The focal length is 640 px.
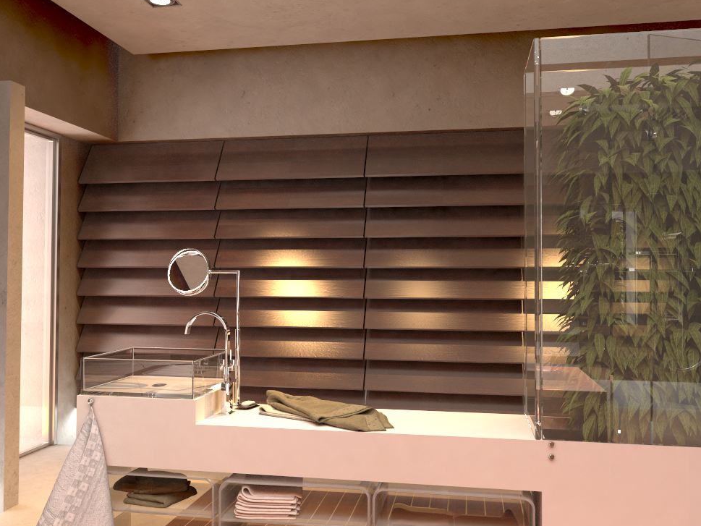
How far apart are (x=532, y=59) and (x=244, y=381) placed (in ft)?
9.32

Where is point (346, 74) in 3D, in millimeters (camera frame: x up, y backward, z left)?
(1206, -4103, 28)

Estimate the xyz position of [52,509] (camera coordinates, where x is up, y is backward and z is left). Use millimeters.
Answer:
(-786, -2057, 950)

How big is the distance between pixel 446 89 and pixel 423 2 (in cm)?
77

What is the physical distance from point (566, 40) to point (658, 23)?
2331mm

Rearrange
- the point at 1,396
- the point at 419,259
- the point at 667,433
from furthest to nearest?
1. the point at 419,259
2. the point at 1,396
3. the point at 667,433

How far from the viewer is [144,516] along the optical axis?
2.40 metres

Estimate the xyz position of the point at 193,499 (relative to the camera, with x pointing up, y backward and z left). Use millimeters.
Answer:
(-819, -2232, 544)

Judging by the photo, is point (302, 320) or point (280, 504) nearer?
point (280, 504)

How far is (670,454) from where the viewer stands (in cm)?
183

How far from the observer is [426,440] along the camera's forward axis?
1959 millimetres

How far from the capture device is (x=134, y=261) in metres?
4.28

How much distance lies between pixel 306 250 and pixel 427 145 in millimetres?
1017

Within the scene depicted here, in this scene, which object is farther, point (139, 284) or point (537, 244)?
point (139, 284)

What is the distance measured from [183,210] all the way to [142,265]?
0.45 m

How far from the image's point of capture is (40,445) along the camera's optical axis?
4032mm

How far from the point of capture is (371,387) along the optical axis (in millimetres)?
3963

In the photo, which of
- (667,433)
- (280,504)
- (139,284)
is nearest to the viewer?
(667,433)

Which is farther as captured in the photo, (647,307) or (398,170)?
(398,170)

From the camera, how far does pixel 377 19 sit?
3524mm

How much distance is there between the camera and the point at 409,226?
397 centimetres

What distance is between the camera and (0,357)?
9.81ft

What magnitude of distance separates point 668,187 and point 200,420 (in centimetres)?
162
